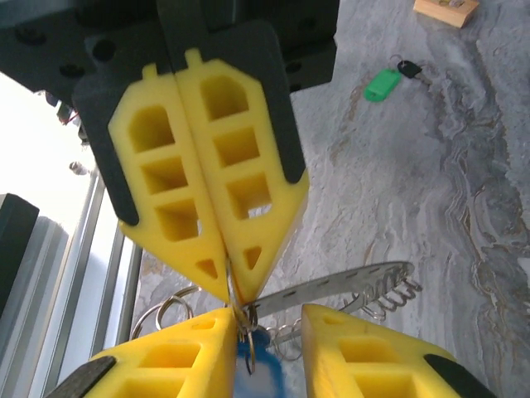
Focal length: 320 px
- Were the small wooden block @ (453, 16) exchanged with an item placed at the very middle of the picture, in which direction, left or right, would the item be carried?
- right
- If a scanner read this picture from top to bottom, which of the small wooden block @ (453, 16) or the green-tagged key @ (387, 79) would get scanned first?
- the small wooden block
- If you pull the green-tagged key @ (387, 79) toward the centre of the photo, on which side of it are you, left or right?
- left
